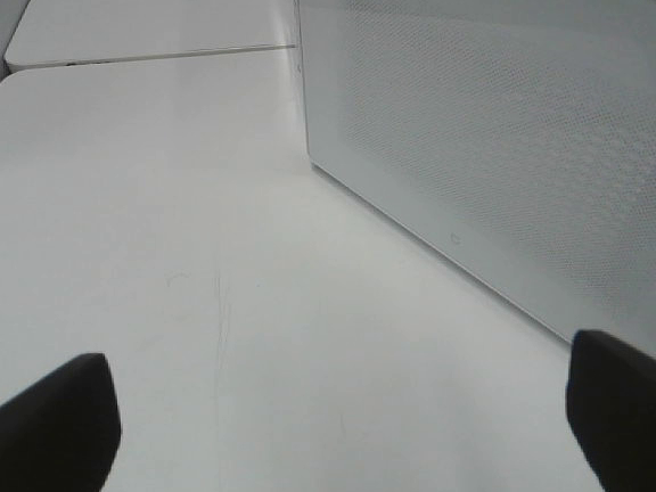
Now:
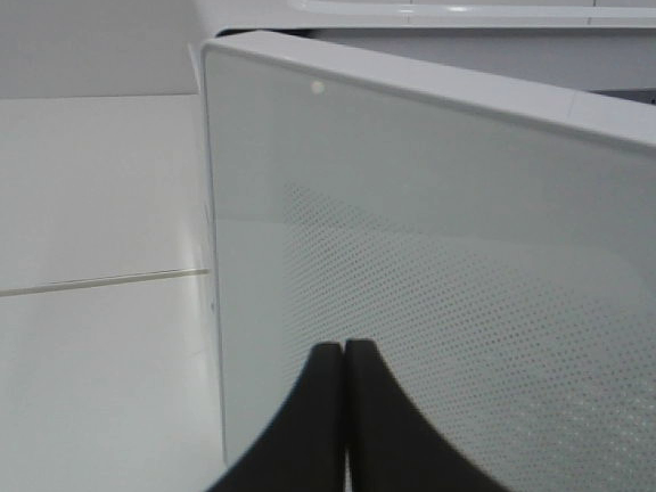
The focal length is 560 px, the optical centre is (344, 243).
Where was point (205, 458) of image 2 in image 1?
[296, 158]
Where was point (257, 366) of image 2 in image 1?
[327, 84]
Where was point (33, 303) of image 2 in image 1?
[175, 64]
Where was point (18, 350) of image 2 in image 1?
[172, 93]
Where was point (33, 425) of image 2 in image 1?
[191, 135]
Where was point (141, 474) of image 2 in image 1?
[259, 163]
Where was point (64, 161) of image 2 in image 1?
out of view
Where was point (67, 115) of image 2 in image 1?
out of view
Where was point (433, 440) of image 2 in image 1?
on the gripper
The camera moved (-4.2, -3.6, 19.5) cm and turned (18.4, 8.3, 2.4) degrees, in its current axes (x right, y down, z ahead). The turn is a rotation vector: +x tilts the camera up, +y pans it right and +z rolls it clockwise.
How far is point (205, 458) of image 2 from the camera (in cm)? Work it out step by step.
Match in image 1: (296, 158)
Lens distortion: small
Corrected for the turn = (296, 158) rotated by (-18.4, -8.3, -2.4) degrees = (212, 344)
Shift in y = 344 − 458 = -114 px
Pixels from centre = 344 − 243 = 101 px
Depth = (focal length × move down − pixels from centre × move ahead) ÷ shift = (560 × (-3.6) − 101 × 19.5) ÷ (-114) = (-2016 − 1969.5) ÷ (-114) = -3985.5 ÷ (-114) = 35.0 cm
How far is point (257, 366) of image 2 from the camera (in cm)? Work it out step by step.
Match in image 1: (327, 84)
Lens distortion: small
Corrected for the turn = (327, 84) rotated by (-18.4, -8.3, -2.4) degrees = (244, 270)
Shift in y = 270 − 366 = -96 px
Pixels from centre = 270 − 243 = 27 px
Depth = (focal length × move down − pixels from centre × move ahead) ÷ shift = (560 × (-3.6) − 27 × 19.5) ÷ (-96) = (-2016 − 526.5) ÷ (-96) = -2542.5 ÷ (-96) = 26.5 cm
